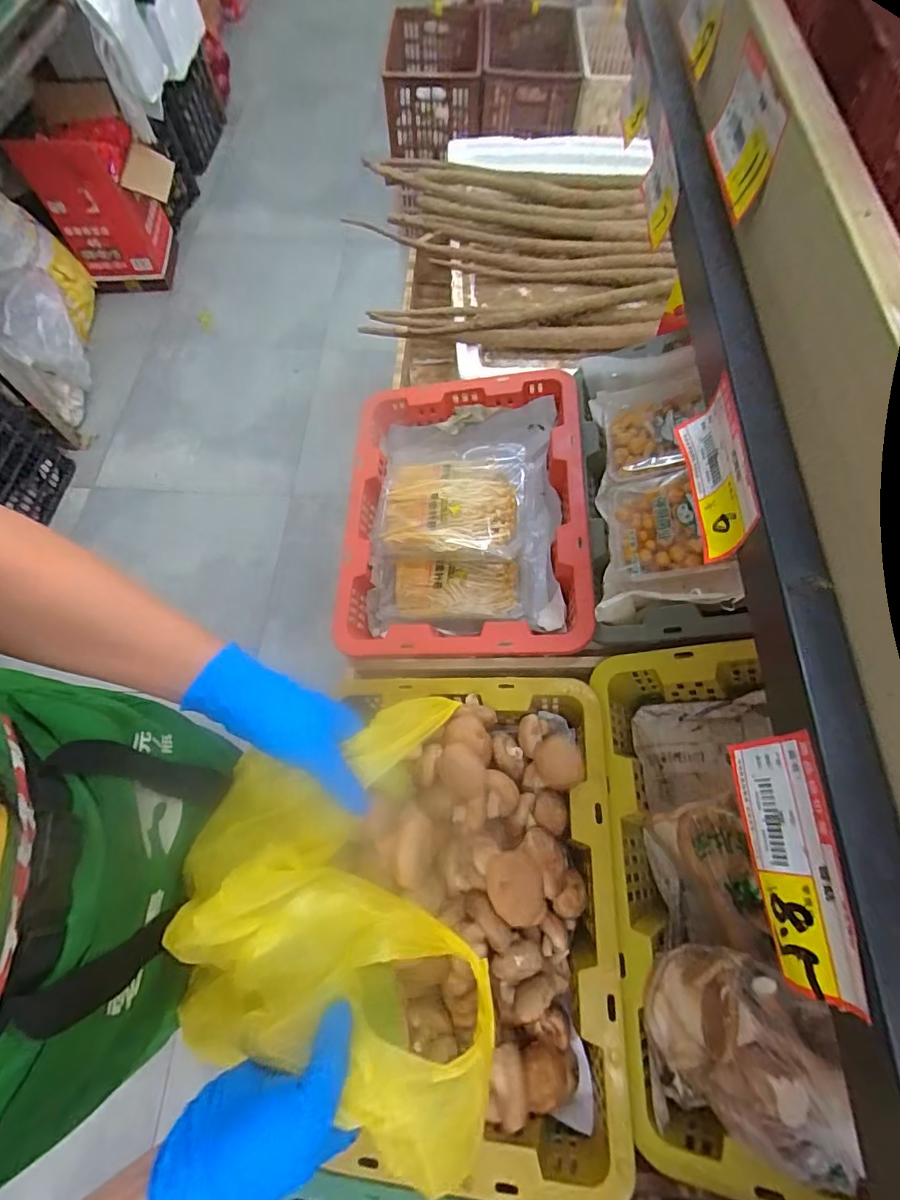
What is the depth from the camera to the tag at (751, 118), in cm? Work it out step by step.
Opposite edges: (750, 35), (733, 224)
Actual span parallel to the image plane: about 8.1 cm
Apparent span = sqrt((750 - 733)^2 + (224 - 35)^2) = 190 px
Focal length: about 500 px
Depth = focal length * actual span / apparent span = 500 * 8.1 / 190 = 21.3 cm
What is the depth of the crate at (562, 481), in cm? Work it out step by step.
Opposite edges: (462, 380), (462, 659)
Actual span parallel to the image plane: about 34.7 cm
Apparent span = 659 - 380 = 279 px
Depth = focal length * actual span / apparent span = 500 * 34.7 / 279 = 62.2 cm
